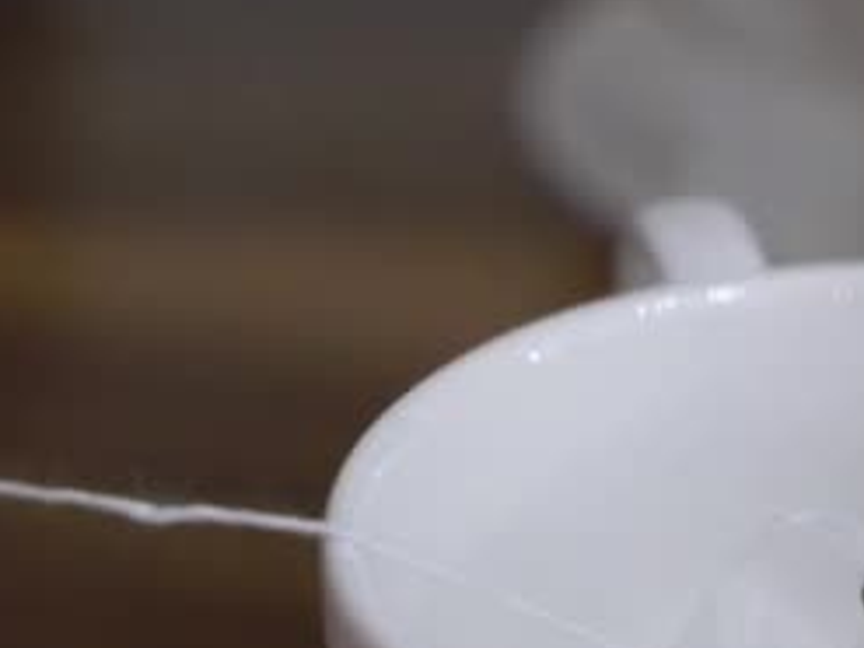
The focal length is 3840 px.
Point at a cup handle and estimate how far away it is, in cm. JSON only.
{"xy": [687, 243], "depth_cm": 34.5}
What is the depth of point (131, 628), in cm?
41.2
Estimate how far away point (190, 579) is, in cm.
42.1
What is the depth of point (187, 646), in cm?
40.8
